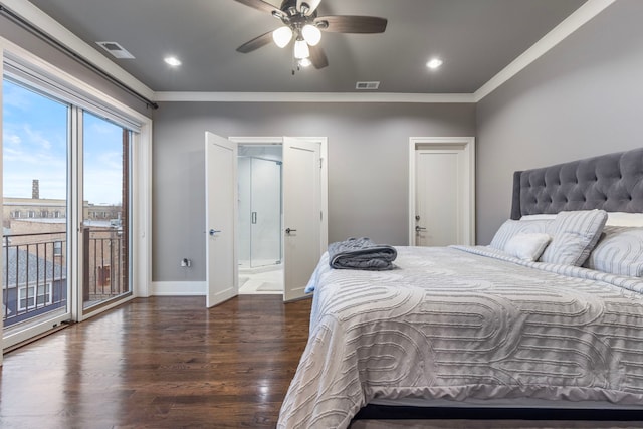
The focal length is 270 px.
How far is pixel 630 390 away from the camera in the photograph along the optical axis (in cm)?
100

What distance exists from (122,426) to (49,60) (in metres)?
2.86

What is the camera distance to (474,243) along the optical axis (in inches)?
146

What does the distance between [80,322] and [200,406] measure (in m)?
2.12

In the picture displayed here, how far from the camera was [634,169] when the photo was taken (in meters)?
1.68

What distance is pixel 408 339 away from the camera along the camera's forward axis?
1.02 m

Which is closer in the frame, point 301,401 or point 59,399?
point 301,401

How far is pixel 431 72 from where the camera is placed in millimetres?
3098

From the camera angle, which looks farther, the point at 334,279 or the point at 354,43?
the point at 354,43

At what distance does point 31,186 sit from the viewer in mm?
2438

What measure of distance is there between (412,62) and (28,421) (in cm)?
394

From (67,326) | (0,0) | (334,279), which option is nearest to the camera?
(334,279)

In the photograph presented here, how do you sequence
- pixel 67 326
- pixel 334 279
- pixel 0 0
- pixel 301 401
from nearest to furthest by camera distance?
pixel 301 401
pixel 334 279
pixel 0 0
pixel 67 326

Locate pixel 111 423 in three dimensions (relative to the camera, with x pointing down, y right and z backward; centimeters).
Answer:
(108, -109, -142)

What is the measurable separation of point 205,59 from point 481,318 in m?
3.24

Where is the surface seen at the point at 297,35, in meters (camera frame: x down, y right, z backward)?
(-1.35, -0.18, -2.05)

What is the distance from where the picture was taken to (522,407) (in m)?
1.06

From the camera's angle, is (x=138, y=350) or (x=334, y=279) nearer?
(x=334, y=279)

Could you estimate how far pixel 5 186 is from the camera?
7.27 feet

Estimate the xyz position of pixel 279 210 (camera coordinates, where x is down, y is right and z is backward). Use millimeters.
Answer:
(-84, -867, -5676)

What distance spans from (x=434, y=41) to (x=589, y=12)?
3.55 ft

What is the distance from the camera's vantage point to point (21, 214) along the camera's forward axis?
2.40 metres

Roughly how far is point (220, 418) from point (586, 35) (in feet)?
11.9
